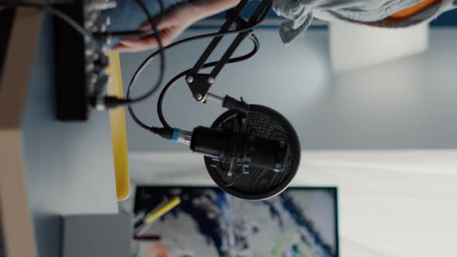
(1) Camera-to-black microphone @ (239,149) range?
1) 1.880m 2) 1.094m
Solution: 2)
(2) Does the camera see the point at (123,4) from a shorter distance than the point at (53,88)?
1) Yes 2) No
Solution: 2)
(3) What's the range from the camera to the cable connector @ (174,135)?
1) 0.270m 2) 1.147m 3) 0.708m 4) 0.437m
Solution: 2)
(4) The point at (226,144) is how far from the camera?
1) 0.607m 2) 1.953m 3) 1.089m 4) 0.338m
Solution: 3)
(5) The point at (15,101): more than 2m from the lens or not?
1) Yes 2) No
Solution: 2)
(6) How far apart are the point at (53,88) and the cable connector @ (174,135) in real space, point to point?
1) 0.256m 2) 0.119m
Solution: 1)
